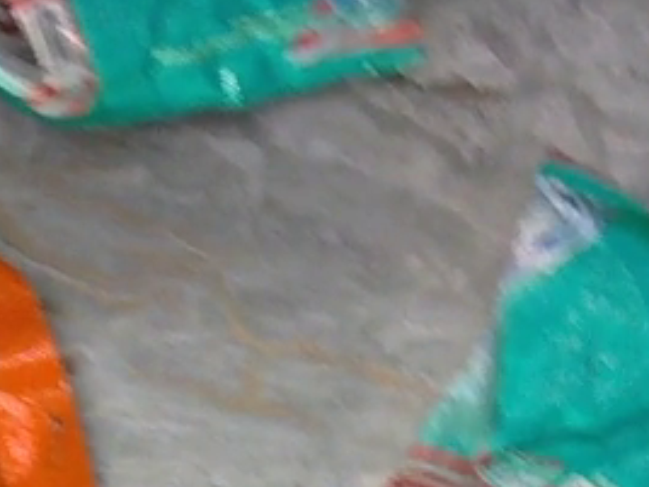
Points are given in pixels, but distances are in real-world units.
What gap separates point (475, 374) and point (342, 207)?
0.174 feet

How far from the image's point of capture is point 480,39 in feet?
0.793

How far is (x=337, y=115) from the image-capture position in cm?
24.1

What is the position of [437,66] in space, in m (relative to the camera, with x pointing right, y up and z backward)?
(0.027, 0.042, -0.241)

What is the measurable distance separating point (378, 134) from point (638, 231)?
0.228ft

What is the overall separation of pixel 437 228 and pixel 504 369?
48mm

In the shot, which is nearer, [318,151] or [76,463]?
[76,463]

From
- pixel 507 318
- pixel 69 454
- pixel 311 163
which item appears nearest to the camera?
pixel 507 318

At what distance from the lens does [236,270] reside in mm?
233

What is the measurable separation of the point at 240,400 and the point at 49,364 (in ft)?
0.157

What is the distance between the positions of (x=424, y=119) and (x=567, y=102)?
0.033 metres

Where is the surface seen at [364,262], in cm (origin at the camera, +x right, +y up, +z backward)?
(0.9, -0.5, -22.9)

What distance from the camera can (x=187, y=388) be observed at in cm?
22.5

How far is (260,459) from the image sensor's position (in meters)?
0.217

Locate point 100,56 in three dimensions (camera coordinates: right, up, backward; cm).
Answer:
(-5.1, 4.2, -21.9)

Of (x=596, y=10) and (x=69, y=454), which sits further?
(x=596, y=10)

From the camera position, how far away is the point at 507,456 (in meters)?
0.183

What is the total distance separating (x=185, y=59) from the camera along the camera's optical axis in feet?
0.740

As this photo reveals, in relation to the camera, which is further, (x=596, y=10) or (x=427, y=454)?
(x=596, y=10)

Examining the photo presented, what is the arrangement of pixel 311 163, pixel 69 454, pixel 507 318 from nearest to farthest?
pixel 507 318, pixel 69 454, pixel 311 163

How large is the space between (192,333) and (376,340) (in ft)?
0.147

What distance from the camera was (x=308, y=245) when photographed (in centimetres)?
23.2

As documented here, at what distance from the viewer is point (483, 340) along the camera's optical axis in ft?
0.713
